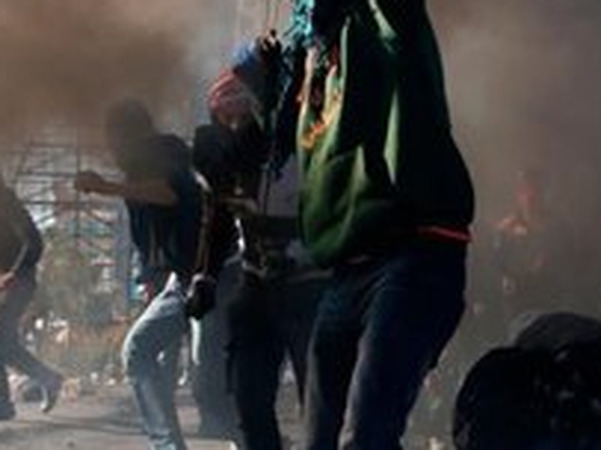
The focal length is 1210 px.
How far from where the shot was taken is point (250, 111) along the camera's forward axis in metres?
4.42

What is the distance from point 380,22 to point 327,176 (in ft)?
1.20

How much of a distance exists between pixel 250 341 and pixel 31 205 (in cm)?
456

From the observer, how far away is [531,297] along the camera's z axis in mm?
8152

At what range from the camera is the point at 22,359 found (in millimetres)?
8166

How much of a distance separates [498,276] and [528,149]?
6153 mm

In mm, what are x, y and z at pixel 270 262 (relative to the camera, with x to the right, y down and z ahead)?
(-87, 118, 3951)

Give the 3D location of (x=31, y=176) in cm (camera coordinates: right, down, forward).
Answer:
(-164, -30, 799)

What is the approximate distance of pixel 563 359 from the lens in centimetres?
369

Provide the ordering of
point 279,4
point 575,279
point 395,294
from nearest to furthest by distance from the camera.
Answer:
1. point 395,294
2. point 279,4
3. point 575,279

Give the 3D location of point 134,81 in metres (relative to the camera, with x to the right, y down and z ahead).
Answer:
(-1.03, -0.92, 8.11)

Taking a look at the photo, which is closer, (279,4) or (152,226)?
(279,4)

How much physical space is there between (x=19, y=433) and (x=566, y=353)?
458cm

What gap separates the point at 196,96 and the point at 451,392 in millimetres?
3159

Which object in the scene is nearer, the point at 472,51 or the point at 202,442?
the point at 202,442

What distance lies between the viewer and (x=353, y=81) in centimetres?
270

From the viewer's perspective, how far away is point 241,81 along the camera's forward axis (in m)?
4.10

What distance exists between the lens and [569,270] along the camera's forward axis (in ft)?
27.7

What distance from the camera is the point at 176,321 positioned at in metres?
5.60

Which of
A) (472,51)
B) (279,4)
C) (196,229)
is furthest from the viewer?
(472,51)

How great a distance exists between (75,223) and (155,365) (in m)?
7.94

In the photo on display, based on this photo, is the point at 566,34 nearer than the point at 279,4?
No

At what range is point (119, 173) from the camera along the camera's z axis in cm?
565
